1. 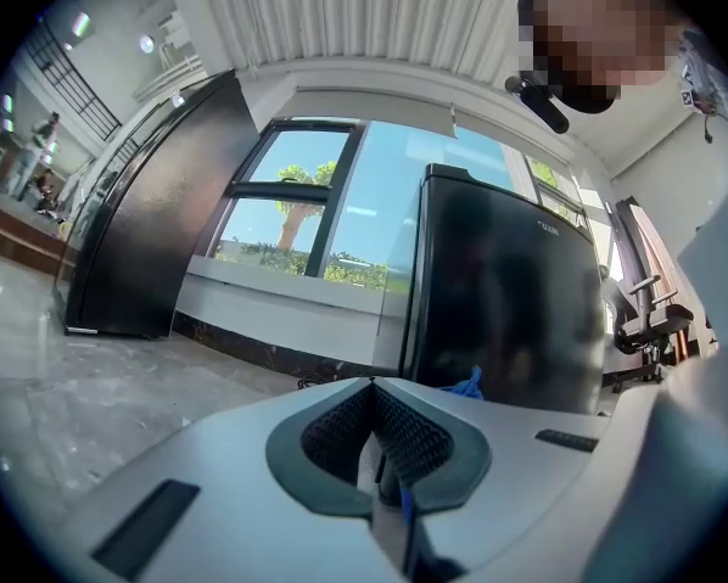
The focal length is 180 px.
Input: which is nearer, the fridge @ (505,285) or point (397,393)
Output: Point (397,393).
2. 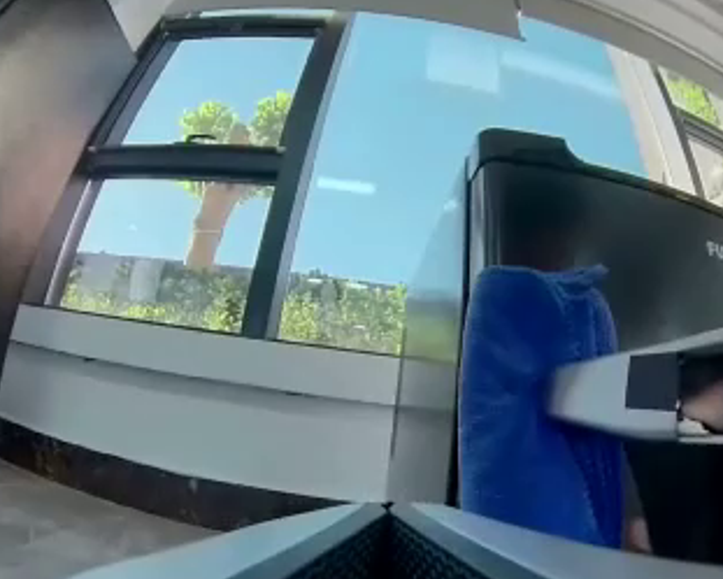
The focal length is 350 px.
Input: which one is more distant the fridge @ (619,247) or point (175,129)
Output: Point (175,129).
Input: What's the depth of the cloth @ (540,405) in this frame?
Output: Approximately 14.4 centimeters.
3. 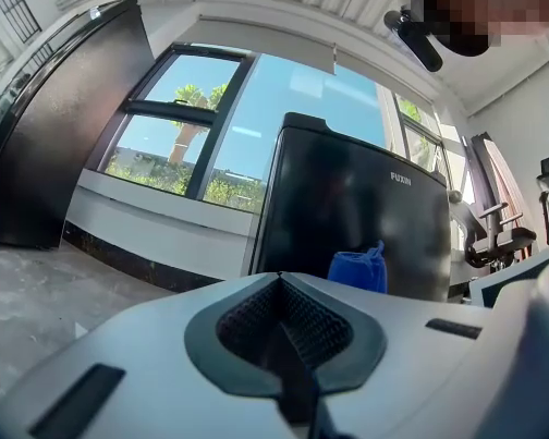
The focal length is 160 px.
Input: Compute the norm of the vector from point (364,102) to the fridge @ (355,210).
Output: Approximately 226.7 centimeters.
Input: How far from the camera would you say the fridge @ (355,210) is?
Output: Approximately 21.2 centimeters.
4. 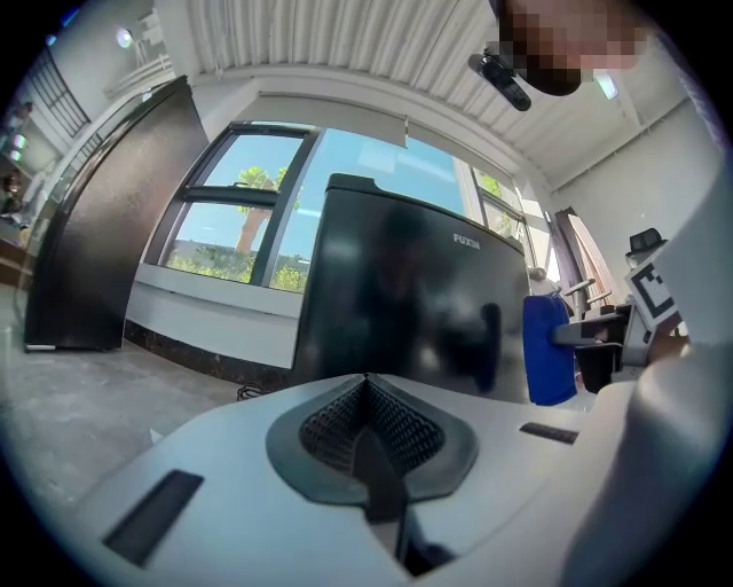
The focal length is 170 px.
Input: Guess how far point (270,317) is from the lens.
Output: Approximately 62.2 centimeters.
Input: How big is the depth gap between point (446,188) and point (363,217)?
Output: Approximately 157.3 centimeters.
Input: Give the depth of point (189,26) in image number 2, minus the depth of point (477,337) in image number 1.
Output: 130.8 centimeters.
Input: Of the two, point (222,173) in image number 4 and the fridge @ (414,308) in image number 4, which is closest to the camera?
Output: The fridge @ (414,308) in image number 4.
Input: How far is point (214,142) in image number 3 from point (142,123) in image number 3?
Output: Approximately 76.6 centimeters.
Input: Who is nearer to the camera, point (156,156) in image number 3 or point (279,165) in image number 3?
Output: Point (279,165) in image number 3.
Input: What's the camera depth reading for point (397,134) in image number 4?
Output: Approximately 138.1 centimeters.
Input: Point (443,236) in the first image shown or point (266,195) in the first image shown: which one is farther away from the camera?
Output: Point (266,195) in the first image shown.
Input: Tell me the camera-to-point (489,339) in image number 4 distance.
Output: Approximately 18.7 centimeters.
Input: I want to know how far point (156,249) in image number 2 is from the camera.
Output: Approximately 121.1 centimeters.
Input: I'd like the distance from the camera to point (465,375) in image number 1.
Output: Approximately 17.6 centimeters.
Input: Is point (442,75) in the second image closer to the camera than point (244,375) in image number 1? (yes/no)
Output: No.
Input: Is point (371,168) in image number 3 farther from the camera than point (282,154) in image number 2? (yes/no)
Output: No.
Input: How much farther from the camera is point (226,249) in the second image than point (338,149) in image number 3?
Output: 98.4 centimeters.
